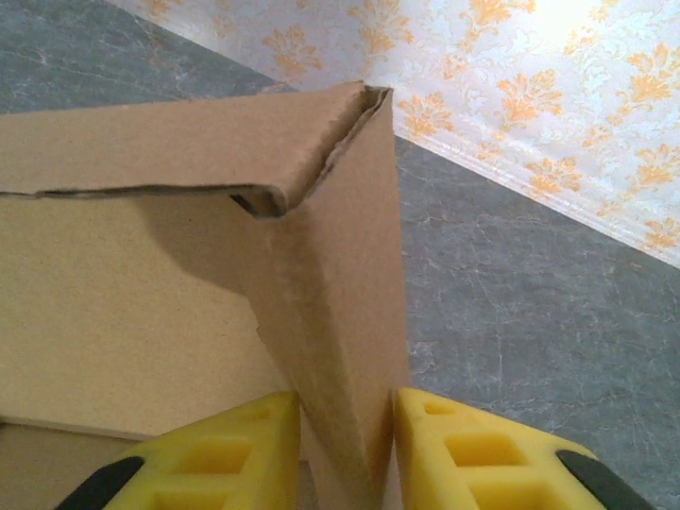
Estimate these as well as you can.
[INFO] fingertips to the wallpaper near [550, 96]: 36 centimetres.
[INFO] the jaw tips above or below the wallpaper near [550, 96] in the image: Below.
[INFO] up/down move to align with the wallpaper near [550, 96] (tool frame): Up: 4 centimetres.
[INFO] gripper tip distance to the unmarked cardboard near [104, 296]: 9 centimetres.
